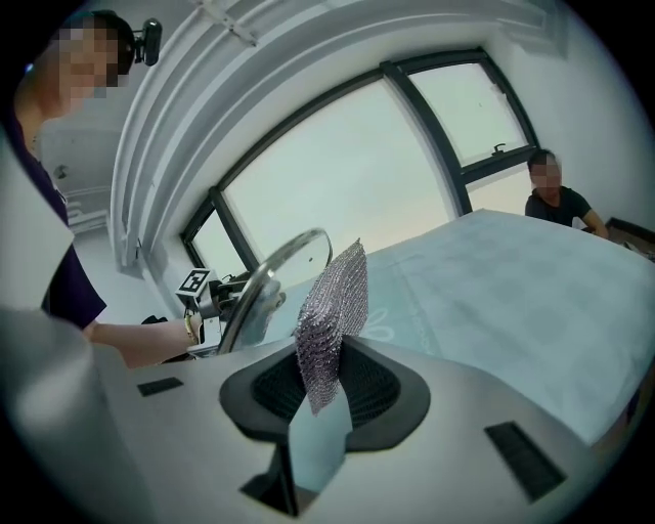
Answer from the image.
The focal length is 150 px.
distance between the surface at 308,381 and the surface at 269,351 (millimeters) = 33
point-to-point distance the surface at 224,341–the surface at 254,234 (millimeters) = 1378
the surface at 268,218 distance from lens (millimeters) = 1241
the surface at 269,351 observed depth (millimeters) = 73
